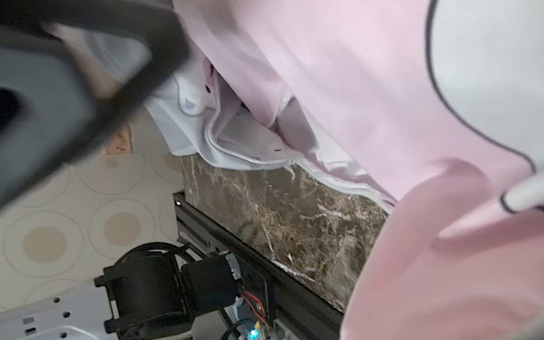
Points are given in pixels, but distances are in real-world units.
The estimated distance from pixel x=224, y=291 to pixel x=343, y=248 is 0.223 metres.
Comparing pixel x=59, y=135 and pixel x=506, y=70, the more distant object is pixel x=59, y=135.
The real-world distance between pixel x=179, y=40 and pixel x=475, y=19 is approximately 0.098 metres.
The estimated depth of pixel x=224, y=291 from the camera is 0.503 metres.
The camera depth at pixel x=179, y=40 is 0.144 metres.
The actual distance between pixel x=59, y=135 and pixel x=506, y=70 is close to 0.112 metres.
The offset in depth of pixel x=343, y=248 relative to pixel x=7, y=84 is 0.204 metres.
